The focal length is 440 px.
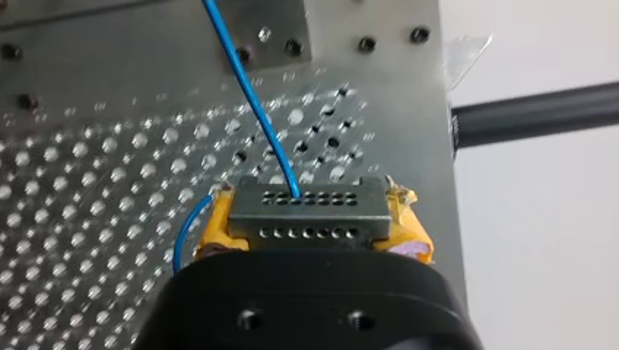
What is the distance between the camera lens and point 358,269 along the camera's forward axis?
3.29 inches

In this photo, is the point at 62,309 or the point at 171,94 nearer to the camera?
the point at 171,94

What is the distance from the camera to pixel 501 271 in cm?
32.7

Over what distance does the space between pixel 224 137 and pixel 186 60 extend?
0.052 meters

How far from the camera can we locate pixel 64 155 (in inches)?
11.20

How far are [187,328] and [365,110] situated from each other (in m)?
0.216

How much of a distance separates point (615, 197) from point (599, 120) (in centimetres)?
6.0

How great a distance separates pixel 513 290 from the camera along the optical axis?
1.080 feet

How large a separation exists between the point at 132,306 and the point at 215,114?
151 mm

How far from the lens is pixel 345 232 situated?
0.121 m

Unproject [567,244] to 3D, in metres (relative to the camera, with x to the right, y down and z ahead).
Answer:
(0.188, 0.047, 0.320)

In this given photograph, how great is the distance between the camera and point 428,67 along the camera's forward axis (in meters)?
0.261

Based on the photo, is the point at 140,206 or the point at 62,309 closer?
the point at 140,206

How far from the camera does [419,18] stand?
0.254 m

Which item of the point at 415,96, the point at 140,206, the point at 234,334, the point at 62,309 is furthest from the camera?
the point at 62,309

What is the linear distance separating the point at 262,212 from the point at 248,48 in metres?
0.164

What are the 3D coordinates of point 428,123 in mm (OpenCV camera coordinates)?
(74, -35, 269)

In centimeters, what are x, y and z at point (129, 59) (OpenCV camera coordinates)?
(-10.9, -7.4, 26.8)

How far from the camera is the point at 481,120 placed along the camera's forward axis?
0.976 ft

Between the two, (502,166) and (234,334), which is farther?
(502,166)

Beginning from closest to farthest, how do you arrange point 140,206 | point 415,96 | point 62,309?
1. point 415,96
2. point 140,206
3. point 62,309

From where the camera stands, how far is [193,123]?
0.276 metres

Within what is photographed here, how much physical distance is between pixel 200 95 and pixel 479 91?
0.186 meters
